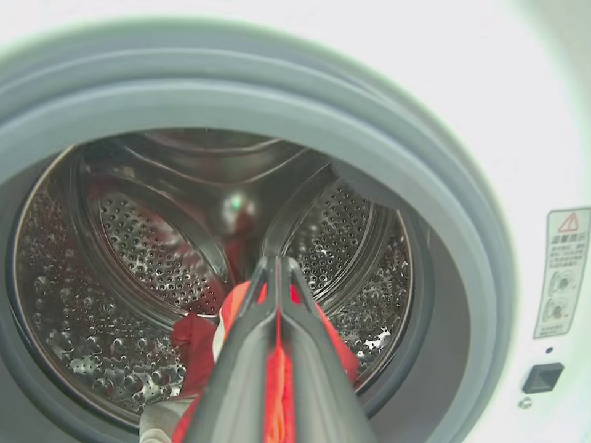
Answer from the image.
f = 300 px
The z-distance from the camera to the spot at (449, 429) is 0.150 m.
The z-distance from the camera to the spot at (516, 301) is 0.120 m.
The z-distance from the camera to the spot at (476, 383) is 0.135 m.
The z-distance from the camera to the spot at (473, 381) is 0.134 m.
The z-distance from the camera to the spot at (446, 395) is 0.148 m.
